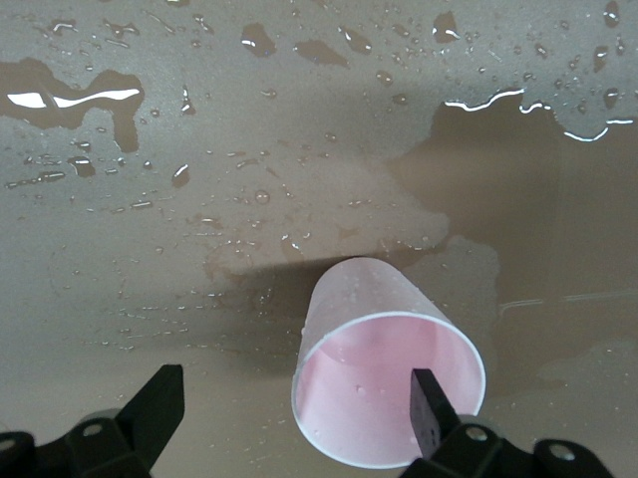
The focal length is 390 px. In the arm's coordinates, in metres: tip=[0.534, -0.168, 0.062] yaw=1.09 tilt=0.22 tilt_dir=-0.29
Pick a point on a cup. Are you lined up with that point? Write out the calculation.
Cup: at (389, 387)
Going straight down, the gripper lands at: (297, 389)
Error right in the picture ≈ 0.046 m
Error up in the picture ≈ -0.023 m
Picture right, in the arm's axes = (cos(yaw), sin(yaw)) = (cos(1.09), sin(1.09)) = (0.462, 0.887)
Picture up, in the arm's axes = (-sin(yaw), cos(yaw)) = (-0.887, 0.462)
Move = error right × picture right + error up × picture up = 0.046 × (0.462, 0.887) + (-0.023) × (-0.887, 0.462) = (0.042, 0.030) m
Goal = tip + move = (0.534, -0.168) + (0.042, 0.030) = (0.576, -0.138) m
Length of the move = √(0.042² + 0.030²) = 0.052 m
Lined up (within 0.02 m)? 0.052 ≥ 0.02, so no
